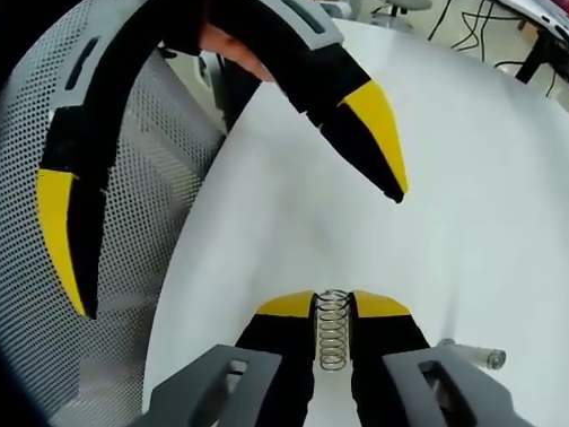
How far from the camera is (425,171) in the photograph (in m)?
0.167

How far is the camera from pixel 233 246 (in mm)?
159

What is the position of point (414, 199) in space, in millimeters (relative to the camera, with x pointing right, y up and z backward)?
(96, 9, -159)

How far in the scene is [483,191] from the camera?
154mm

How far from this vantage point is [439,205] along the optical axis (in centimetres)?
15.5

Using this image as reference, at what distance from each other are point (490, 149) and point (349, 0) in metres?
1.867

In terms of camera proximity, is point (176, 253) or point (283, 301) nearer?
point (283, 301)

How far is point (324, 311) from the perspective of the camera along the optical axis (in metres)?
0.120

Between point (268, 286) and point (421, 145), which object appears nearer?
point (268, 286)

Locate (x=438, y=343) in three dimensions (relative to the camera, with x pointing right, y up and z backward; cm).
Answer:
(9.6, -9.2, -11.8)

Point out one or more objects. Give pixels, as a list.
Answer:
- spring (333, 334)

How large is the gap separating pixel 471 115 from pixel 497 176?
0.080m

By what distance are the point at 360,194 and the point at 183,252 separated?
0.134 meters

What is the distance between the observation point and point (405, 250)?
146 millimetres

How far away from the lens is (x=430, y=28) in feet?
4.727

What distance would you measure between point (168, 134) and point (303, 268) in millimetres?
136

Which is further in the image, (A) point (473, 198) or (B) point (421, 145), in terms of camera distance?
(B) point (421, 145)

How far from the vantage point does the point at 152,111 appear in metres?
0.141
